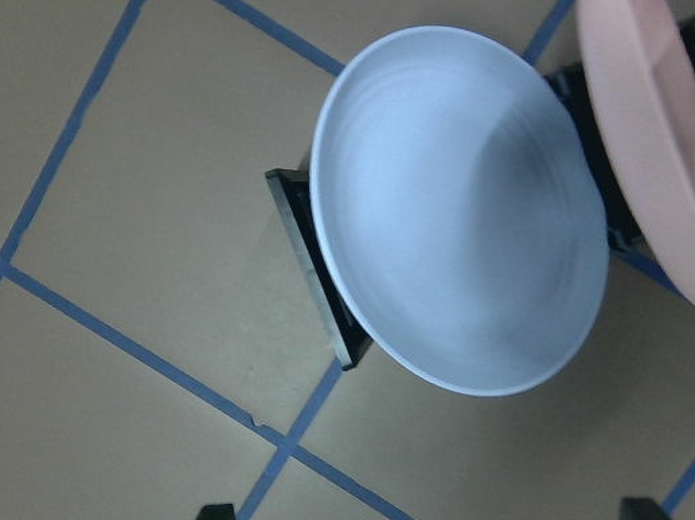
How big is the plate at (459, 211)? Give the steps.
Real span ≈ 19.4 cm
Edges: (392, 35), (521, 390)
Span in pixels = √((521 − 392)² + (390 − 35)²) = 378 px
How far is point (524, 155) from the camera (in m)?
0.359
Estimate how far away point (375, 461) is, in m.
0.424
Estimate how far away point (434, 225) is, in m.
0.361
